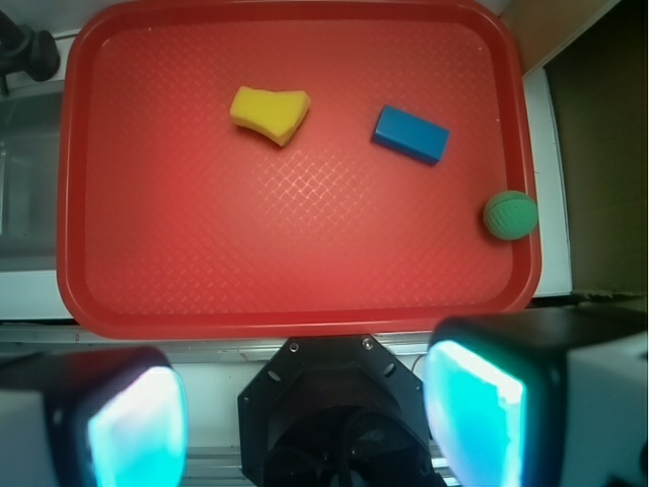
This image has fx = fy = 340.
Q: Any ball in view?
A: yep
